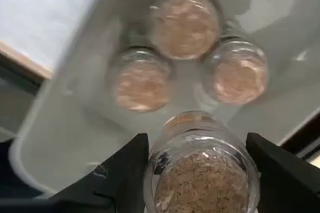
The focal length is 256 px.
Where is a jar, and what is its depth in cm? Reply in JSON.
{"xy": [202, 177], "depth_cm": 7.9}
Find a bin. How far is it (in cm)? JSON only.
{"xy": [54, 128], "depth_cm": 15.6}
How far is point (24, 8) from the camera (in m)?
0.170
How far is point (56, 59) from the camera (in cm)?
19.0
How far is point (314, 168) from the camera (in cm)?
7.4
